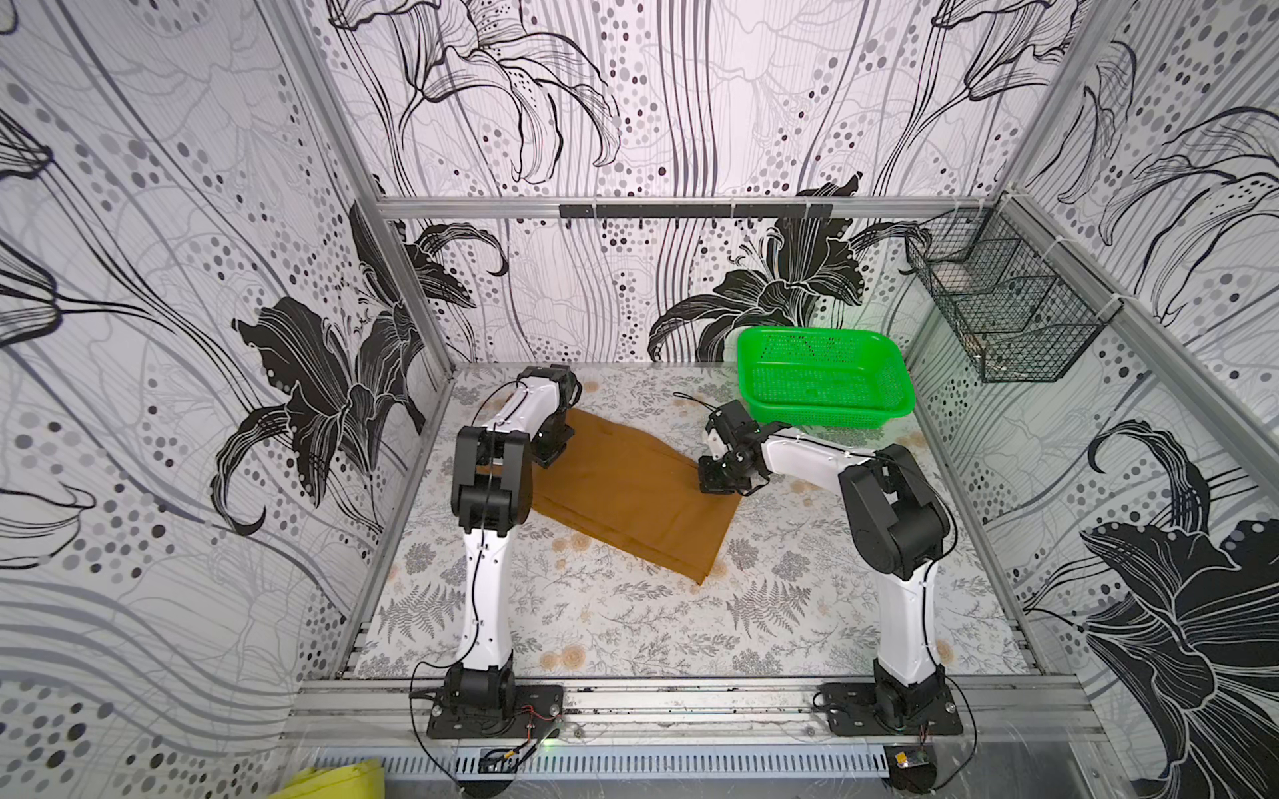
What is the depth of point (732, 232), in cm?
100.5
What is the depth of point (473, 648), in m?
0.651
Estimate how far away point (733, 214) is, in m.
0.932
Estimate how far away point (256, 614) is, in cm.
69.4
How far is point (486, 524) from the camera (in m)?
0.652
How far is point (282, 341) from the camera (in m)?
0.723
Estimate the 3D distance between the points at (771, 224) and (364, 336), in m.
0.831
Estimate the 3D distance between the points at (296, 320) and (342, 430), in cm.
21.0
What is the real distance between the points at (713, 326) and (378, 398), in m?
0.759
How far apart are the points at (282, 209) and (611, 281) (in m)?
0.589
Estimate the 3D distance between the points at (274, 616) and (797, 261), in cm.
113.6
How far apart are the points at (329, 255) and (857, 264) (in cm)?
102.7
